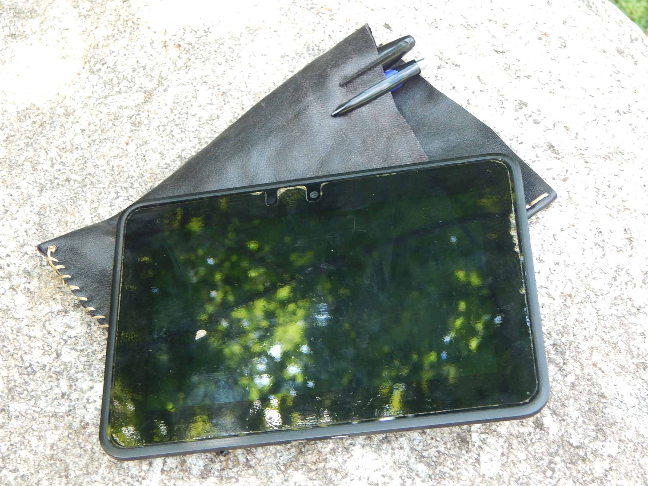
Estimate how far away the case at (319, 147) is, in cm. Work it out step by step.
Edge pixels: (100, 326), (443, 94)
Real span ≈ 19.8 cm
Span in the image = √((443 - 100)² + (326 - 94)²) = 414 px
Focal length ≈ 1290 px
Depth = focal length × real span / span in the image = 1290 × 19.8 / 414 = 61.7 cm
